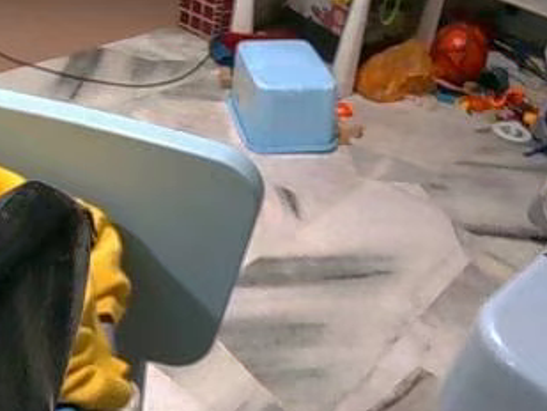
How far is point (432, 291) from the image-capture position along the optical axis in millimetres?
1388

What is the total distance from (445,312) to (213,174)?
0.948 meters

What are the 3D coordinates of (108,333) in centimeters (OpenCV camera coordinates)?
(-9.2, 7.2, 40.5)

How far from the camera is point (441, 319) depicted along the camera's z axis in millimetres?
1328

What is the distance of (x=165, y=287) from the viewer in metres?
0.535

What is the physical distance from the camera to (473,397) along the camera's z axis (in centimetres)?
23.0

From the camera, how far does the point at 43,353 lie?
0.277 ft

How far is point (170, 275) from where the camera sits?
530 millimetres

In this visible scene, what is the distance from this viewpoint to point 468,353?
0.769ft

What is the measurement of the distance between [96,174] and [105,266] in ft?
0.283

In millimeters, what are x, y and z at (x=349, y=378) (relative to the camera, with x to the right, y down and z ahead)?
(124, 281, 1181)

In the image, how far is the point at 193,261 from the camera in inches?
20.60

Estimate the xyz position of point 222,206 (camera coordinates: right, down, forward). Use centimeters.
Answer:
(-3.6, 0.1, 50.3)

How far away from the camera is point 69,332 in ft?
0.319
